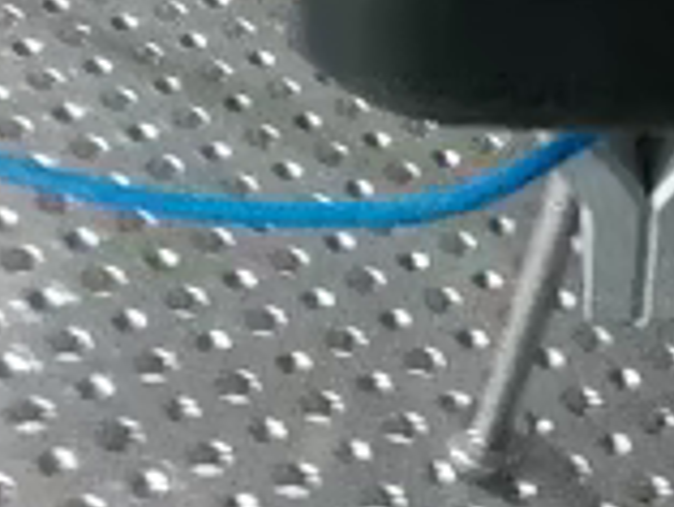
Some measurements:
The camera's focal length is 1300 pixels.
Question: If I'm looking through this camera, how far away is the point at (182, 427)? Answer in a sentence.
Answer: It's roughly 0.307 m from the lens.

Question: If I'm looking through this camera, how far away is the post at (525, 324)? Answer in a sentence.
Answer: It's roughly 0.265 m from the lens.

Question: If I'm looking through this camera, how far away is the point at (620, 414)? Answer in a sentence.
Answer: It's roughly 0.317 m from the lens.

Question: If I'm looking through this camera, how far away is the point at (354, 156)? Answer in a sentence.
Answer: It's roughly 0.365 m from the lens.

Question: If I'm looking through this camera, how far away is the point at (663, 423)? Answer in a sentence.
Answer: It's roughly 0.319 m from the lens.

